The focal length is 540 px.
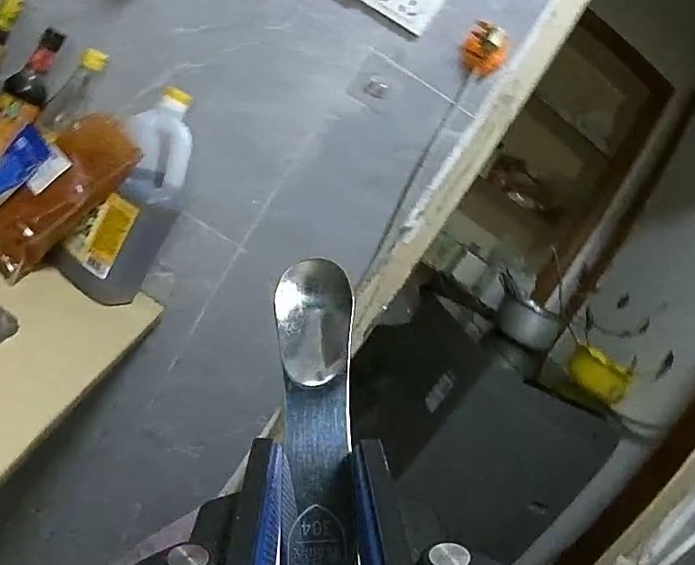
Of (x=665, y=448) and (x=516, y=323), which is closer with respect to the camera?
(x=665, y=448)

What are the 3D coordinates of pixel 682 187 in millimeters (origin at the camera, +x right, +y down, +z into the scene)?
(1154, -343, 1564)

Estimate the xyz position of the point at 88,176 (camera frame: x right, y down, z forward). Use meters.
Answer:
(-0.272, -0.115, 0.512)

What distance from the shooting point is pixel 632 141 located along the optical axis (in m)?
1.850

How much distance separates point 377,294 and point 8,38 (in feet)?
2.049

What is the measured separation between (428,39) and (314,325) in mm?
576

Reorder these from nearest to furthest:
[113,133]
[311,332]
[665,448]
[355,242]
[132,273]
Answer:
[311,332], [113,133], [132,273], [355,242], [665,448]

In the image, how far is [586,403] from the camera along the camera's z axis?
1203mm

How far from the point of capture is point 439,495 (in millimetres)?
1170

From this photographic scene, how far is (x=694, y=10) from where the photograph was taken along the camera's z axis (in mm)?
1420

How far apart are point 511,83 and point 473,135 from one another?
88 millimetres

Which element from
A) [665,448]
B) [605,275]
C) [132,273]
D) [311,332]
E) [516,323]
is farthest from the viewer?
[605,275]

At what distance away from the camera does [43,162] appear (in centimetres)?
50.8

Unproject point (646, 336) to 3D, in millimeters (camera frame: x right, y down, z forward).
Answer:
(882, 145, 1393)

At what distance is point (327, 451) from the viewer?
0.382 ft

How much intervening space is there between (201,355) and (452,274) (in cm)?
137.4

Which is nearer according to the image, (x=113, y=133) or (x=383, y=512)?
(x=383, y=512)

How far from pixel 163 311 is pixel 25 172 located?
0.855ft

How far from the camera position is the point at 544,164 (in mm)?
1986

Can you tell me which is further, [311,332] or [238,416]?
[238,416]

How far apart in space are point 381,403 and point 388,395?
0.106 feet

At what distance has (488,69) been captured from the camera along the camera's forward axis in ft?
2.009

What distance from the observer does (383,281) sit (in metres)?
0.689
